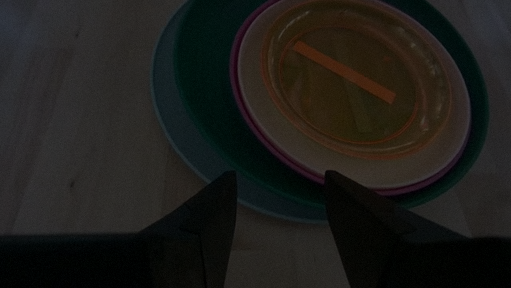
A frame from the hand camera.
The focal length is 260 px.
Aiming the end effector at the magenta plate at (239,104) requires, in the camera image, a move up.
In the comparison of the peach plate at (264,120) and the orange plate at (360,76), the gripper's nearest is the peach plate.
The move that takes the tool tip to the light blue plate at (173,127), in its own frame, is 0.072 m to the left, 0.000 m up and 0.088 m forward.
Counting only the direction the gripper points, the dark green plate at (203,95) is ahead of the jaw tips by 0.092 m.
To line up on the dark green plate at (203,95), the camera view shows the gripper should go up.
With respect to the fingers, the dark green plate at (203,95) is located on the left.
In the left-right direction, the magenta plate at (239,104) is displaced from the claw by 0.022 m to the left.
